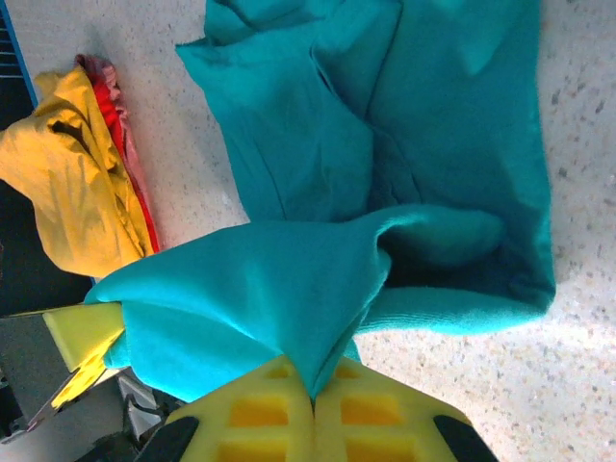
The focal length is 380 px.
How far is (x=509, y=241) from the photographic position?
0.594ft

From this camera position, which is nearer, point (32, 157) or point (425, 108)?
point (425, 108)

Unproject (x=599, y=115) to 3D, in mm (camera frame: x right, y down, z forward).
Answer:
(116, -48, 149)

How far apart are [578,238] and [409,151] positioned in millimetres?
89

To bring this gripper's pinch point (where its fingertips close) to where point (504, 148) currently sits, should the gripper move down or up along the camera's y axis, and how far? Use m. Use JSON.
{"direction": "up", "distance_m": 0.074}

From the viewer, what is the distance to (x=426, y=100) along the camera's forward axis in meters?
0.189

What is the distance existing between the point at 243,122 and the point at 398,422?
0.242 meters

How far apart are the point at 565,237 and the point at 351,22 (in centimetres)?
14.9

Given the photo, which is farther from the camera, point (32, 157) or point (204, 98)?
point (32, 157)

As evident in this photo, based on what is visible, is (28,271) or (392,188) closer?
(392,188)

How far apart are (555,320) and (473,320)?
63mm

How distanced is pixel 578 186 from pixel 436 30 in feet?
0.311

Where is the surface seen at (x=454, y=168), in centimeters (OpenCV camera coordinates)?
(7.3, -3.3, 18.9)

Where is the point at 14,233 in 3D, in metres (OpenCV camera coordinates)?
(-0.504, -0.002, 0.638)

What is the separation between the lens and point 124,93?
0.403 metres

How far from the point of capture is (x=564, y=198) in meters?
0.165

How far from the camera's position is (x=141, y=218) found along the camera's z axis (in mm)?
413

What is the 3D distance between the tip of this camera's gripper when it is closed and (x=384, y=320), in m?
0.036

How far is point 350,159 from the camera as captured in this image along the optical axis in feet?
0.702

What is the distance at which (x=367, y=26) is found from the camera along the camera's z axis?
0.631 ft

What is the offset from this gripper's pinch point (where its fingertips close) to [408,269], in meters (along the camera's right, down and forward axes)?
(0.048, -0.017, 0.094)

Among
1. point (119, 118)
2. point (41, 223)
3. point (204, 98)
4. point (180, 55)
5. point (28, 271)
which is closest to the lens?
point (180, 55)

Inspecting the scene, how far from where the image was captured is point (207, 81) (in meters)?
0.271

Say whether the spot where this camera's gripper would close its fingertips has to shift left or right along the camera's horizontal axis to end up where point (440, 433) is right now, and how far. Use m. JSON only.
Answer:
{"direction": "right", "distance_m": 0.019}

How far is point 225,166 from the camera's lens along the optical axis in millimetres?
321

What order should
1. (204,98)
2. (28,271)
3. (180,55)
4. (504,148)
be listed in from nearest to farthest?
(504,148) → (180,55) → (204,98) → (28,271)

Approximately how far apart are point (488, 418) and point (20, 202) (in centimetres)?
75.5
